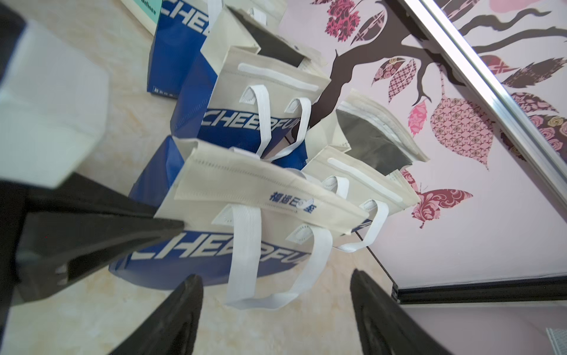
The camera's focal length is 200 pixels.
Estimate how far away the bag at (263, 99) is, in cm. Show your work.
True size ~ 19.7 cm
Edge pixels: (192, 66), (308, 120)
Size in pixels = sqrt((308 - 192)**2 + (120 - 66)**2) = 128 px
Distance from the camera = focal length * true size / size in pixels = 200 * 19.7 / 128 = 30.8 cm
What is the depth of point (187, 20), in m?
0.326
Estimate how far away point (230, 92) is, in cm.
27.9
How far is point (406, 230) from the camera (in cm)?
58.6
